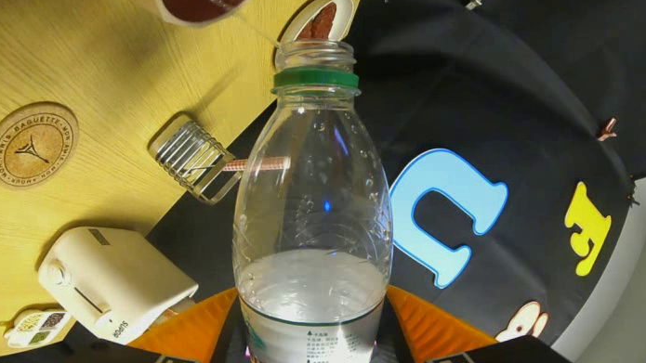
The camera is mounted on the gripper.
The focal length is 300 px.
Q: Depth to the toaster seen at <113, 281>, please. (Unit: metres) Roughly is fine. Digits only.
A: 0.25
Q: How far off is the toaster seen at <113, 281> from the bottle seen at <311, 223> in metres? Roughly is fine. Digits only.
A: 0.29
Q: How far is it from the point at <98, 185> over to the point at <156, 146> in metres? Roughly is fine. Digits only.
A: 0.09
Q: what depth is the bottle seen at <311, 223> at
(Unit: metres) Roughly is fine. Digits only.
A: 0.10
